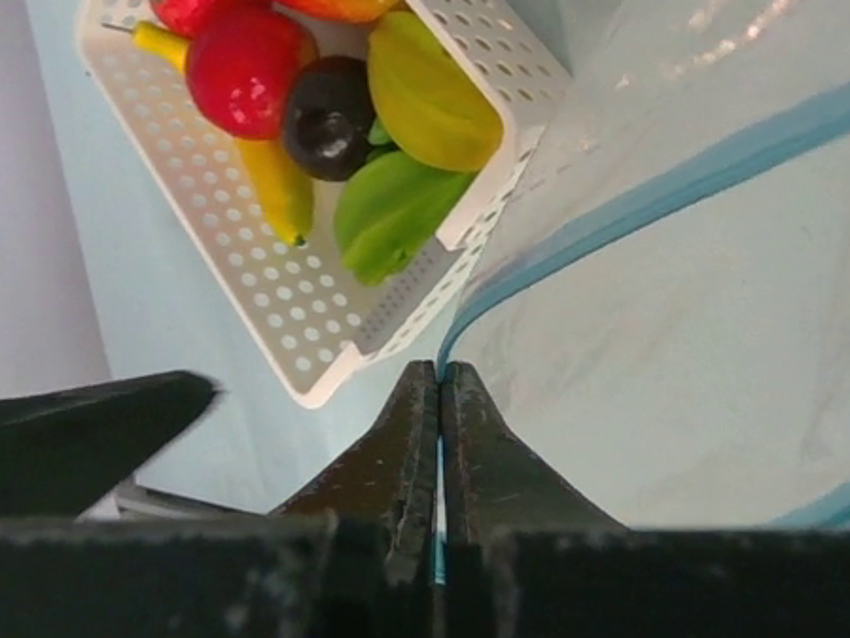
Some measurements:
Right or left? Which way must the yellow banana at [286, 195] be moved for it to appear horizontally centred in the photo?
Right.
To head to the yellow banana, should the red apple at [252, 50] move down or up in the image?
Down.
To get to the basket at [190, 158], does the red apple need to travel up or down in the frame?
Down.
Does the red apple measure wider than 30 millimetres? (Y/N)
Y.
